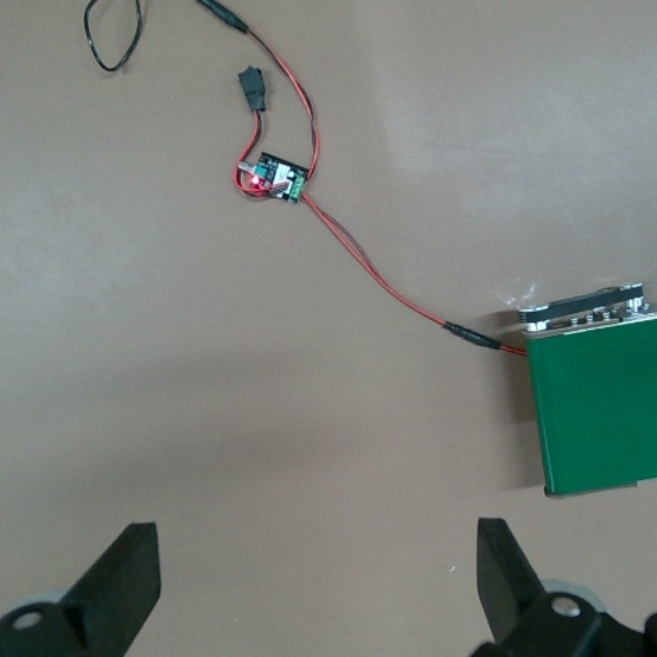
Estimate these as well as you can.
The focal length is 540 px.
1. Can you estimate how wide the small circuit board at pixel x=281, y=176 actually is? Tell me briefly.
I'd say 3.4 cm.
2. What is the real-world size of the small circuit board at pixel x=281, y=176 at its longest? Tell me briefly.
Maybe 5.1 cm.
